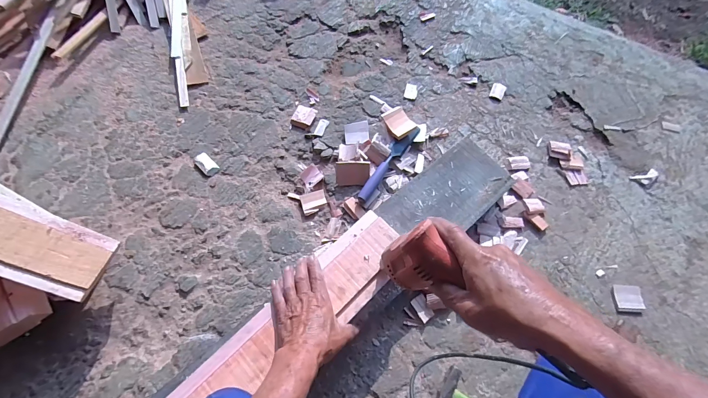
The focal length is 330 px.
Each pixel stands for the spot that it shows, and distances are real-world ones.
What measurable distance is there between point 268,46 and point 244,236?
1.782ft

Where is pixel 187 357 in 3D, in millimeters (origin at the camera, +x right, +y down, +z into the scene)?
(-301, 287, 598)

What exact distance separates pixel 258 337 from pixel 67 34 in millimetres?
911

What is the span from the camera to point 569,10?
3.661ft

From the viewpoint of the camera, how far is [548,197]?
75.7cm

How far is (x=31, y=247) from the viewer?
52.0cm

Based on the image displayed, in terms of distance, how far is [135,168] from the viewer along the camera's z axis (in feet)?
2.429

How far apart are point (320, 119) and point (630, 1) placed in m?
1.244

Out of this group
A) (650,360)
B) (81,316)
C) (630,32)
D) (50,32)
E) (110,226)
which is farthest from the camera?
(630,32)

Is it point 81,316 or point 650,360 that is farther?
point 81,316

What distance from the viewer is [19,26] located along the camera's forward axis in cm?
82.0

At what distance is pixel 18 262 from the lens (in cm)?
50.6

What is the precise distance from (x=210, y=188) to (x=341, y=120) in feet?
1.135

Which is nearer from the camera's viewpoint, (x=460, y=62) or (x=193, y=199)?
(x=193, y=199)

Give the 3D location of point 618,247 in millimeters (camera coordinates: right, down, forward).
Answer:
(573, 104, 713)

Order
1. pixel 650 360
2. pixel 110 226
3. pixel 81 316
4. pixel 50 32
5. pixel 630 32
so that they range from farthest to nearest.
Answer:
pixel 630 32
pixel 50 32
pixel 110 226
pixel 81 316
pixel 650 360

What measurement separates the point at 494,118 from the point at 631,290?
0.471 meters

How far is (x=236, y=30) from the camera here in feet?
3.004

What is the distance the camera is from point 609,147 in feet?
2.676

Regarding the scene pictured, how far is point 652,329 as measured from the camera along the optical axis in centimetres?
65.1

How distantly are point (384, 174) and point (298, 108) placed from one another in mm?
277

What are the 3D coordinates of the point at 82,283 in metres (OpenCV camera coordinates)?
(-0.447, 0.139, 0.543)

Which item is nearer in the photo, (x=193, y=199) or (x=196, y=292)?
(x=196, y=292)
